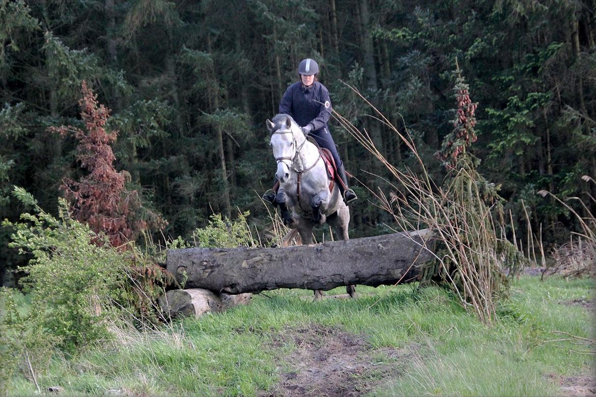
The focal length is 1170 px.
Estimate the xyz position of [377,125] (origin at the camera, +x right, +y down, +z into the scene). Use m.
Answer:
(3.25, -2.99, 48.06)

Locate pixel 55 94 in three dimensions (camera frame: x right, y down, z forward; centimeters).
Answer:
(-855, -368, 4125)

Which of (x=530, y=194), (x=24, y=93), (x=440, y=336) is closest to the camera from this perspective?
(x=440, y=336)

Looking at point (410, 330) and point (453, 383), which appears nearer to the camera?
point (453, 383)

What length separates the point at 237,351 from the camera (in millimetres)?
12633

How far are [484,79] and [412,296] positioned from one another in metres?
29.1

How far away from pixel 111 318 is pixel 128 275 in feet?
3.21

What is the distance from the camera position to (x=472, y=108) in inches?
542

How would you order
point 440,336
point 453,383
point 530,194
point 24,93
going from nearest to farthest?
1. point 453,383
2. point 440,336
3. point 530,194
4. point 24,93

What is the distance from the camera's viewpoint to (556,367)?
35.3ft

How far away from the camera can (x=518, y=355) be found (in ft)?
36.2

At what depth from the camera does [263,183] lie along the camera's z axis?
4781cm

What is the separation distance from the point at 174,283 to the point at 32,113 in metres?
26.2

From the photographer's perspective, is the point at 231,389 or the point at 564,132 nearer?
the point at 231,389

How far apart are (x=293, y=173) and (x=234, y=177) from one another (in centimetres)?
3024

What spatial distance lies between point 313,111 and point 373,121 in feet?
94.3

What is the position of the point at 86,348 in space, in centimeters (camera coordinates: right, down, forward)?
(-243, 173, 1345)

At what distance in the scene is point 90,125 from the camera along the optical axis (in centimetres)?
2853

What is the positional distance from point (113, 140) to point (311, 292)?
13.3 metres

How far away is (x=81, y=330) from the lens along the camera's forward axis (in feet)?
44.3

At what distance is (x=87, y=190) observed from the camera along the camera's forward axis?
93.1ft

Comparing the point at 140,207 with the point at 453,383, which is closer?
the point at 453,383

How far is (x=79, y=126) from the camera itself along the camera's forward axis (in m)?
40.2
